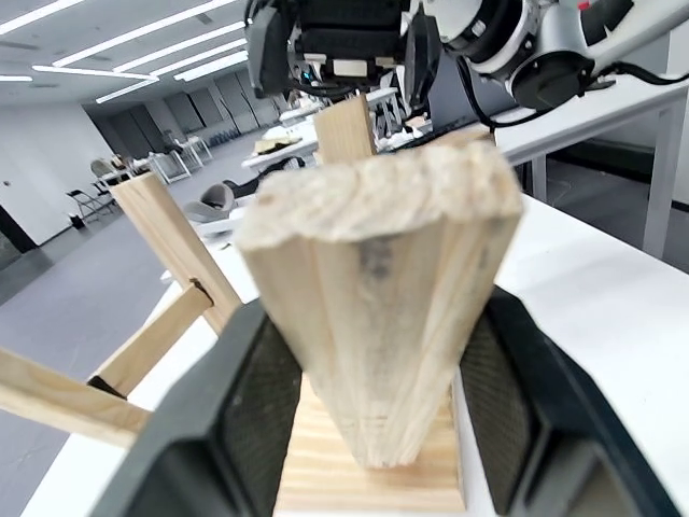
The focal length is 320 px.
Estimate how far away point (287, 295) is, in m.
0.060
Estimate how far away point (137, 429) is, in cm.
18.8
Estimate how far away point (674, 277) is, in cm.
29.4
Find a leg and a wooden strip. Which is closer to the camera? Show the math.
Leg: at (671, 140), depth ≈ 76.7 cm
Wooden strip: at (140, 354), depth ≈ 21.1 cm
Comparison: 21.1 < 76.7
Closer: wooden strip
